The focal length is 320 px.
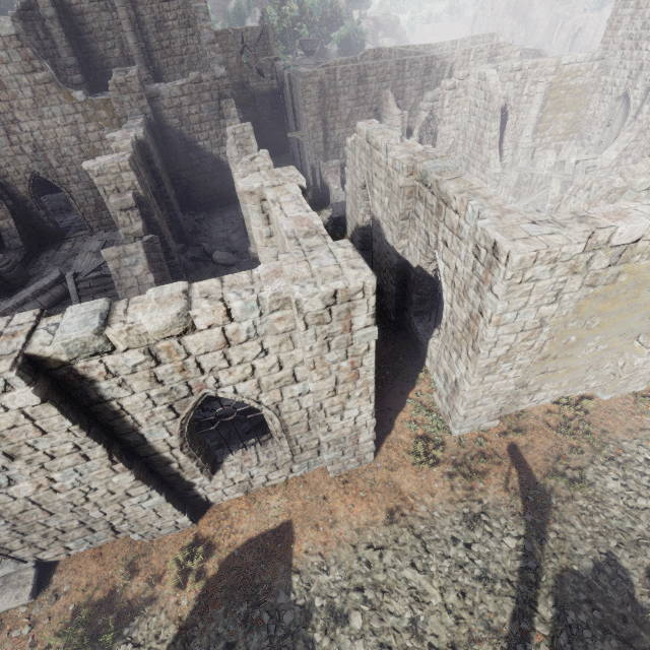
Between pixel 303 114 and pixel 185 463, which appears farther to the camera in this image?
pixel 303 114

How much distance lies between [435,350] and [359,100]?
70.6 ft

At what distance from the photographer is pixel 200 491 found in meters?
8.12

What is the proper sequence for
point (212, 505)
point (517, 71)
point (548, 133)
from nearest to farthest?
1. point (212, 505)
2. point (517, 71)
3. point (548, 133)

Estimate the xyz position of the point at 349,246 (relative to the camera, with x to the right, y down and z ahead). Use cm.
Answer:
(43, -135, 555)

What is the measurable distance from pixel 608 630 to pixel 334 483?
5997 mm

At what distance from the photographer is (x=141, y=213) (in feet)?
40.5

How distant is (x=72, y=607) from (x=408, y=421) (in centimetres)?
940

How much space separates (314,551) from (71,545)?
599 cm

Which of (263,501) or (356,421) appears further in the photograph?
(263,501)

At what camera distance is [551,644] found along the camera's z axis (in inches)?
243

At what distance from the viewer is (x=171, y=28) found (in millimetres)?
23375

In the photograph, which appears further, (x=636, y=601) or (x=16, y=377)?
(x=636, y=601)

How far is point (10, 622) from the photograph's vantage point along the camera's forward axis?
291 inches

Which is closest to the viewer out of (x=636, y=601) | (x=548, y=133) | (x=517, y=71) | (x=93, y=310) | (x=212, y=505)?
(x=93, y=310)

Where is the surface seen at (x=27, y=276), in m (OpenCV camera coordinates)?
(-16.37, -2.66, 17.91)

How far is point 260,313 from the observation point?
5.11 meters

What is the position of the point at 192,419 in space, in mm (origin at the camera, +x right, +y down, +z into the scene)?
(-2732, 1957, 6699)

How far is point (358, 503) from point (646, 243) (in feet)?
27.6

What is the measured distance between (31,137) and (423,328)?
2315 centimetres

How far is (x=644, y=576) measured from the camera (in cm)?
672

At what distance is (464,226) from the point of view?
7312 mm

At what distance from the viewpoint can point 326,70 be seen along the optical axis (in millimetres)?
21969
